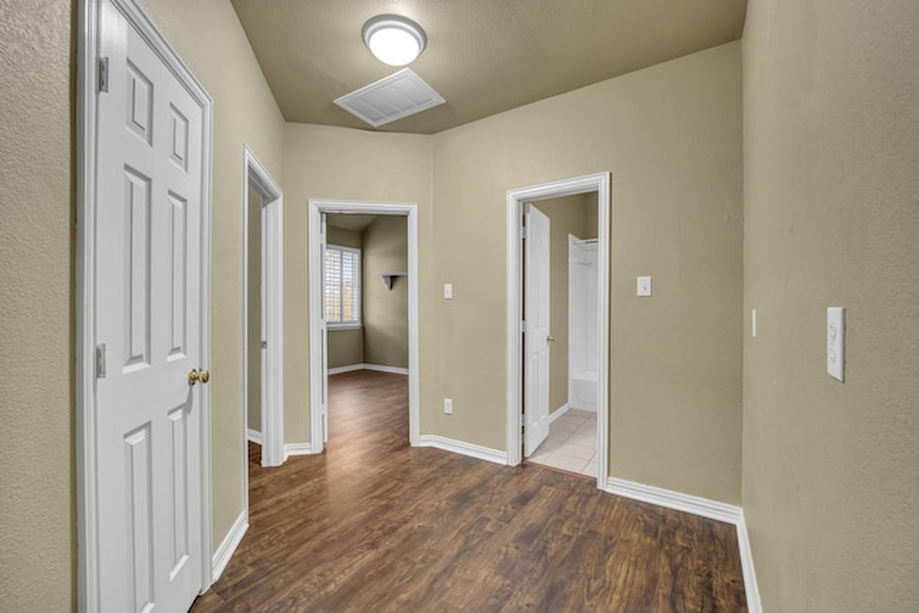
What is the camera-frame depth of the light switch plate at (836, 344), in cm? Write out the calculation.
Edge pixels: (835, 307), (835, 379)
True size parallel to the image plane ≈ 12.4 cm
Apparent size = 379 - 307 = 72 px
Focal length ≈ 420 px
Depth = focal length * true size / apparent size = 420 * 12.4 / 72 = 72.3 cm
